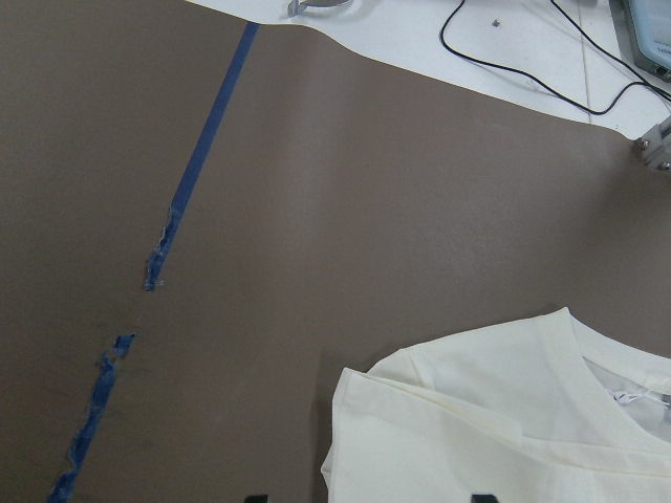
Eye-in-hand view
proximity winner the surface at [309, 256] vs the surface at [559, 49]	The surface at [309, 256].
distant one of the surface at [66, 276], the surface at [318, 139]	The surface at [318, 139].
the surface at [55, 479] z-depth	24.3 cm.
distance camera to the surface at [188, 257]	31.1 cm.
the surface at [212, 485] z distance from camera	25.8 cm.
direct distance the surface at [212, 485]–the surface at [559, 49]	68.5 cm.
